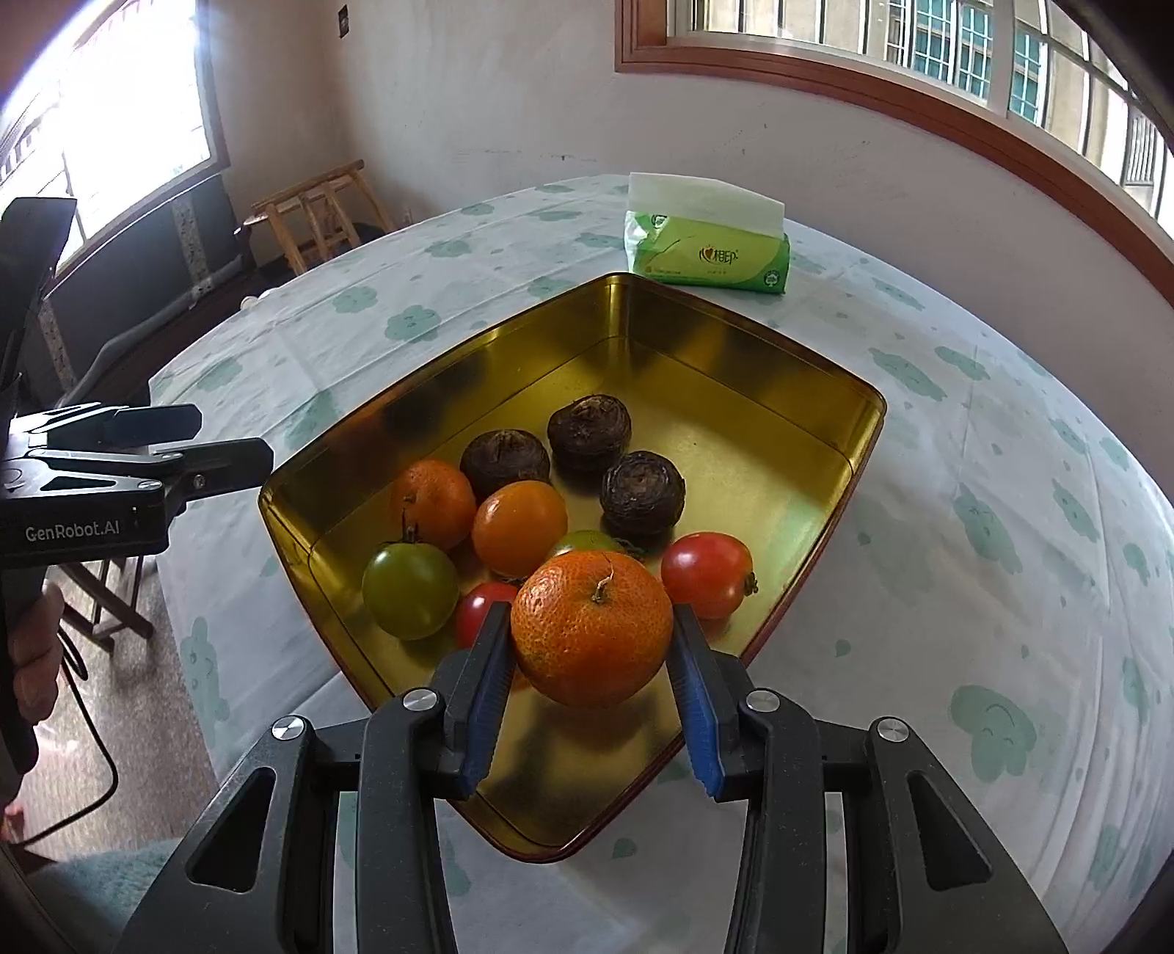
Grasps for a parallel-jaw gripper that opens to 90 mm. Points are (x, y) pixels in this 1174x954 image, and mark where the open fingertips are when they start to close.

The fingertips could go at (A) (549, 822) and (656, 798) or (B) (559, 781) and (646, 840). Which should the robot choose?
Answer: B

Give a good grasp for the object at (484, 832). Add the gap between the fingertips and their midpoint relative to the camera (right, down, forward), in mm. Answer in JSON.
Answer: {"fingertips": [[569, 773], [609, 872]], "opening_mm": 34, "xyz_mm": [0, 96, 107]}

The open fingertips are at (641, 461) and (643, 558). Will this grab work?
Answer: Yes

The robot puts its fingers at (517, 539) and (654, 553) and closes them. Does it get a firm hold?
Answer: No

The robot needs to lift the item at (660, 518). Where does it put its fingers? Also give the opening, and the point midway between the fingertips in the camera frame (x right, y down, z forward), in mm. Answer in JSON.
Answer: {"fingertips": [[577, 498], [705, 514]], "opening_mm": 57, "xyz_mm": [23, 4, 196]}

